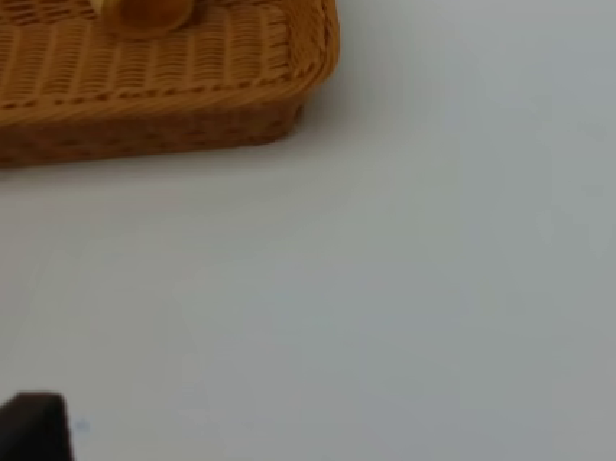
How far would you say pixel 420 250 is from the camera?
20.02 inches

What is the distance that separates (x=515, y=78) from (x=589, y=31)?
0.077 m

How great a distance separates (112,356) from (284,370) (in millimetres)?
96

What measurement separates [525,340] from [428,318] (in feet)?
0.174

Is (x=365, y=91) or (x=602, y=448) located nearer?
(x=602, y=448)

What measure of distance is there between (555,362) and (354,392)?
0.346 feet

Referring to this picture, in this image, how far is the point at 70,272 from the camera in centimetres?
53.0

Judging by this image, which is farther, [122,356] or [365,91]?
[365,91]

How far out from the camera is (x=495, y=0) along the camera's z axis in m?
0.659

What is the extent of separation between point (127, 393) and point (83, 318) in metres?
0.061

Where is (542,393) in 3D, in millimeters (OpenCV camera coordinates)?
(119, 83, 438)

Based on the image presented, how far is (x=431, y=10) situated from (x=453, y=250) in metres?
0.238

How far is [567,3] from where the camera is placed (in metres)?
0.646

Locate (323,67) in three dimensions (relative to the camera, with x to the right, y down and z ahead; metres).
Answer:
(0.009, -0.098, 0.522)

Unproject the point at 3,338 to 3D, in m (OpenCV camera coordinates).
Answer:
(-0.169, 0.060, 0.504)

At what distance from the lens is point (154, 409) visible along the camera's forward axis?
461mm

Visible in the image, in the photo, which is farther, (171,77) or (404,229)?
(171,77)

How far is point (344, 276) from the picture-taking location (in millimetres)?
502

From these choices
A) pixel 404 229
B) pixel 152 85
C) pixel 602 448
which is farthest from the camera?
pixel 152 85

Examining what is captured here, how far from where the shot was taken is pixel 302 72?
0.522 meters

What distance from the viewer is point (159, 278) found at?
518 mm

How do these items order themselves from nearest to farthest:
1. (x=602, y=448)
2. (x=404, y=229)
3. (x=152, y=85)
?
(x=602, y=448), (x=404, y=229), (x=152, y=85)

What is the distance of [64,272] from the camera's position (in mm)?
530
